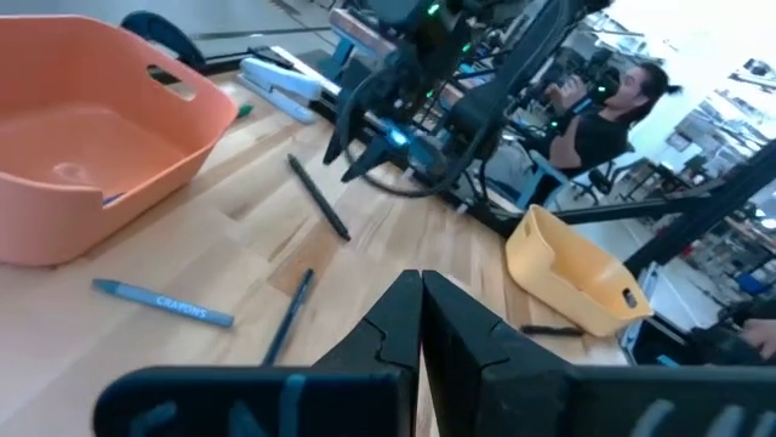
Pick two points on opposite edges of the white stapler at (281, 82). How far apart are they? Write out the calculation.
Real size ≈ 5.1 cm
Edge pixels: (273, 102), (287, 70)
Size in pixels = sqrt((287 - 273)^2 + (102 - 70)^2) = 35 px
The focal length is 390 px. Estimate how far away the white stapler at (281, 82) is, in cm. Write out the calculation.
Distance from the camera = focal length * real size / size in pixels = 390 * 5.1 / 35 = 56.8 cm
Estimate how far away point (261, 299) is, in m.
0.31
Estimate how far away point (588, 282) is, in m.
0.64
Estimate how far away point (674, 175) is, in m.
4.17
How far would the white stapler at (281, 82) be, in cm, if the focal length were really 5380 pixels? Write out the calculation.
Distance from the camera = focal length * real size / size in pixels = 5380 * 5.1 / 35 = 783.9 cm
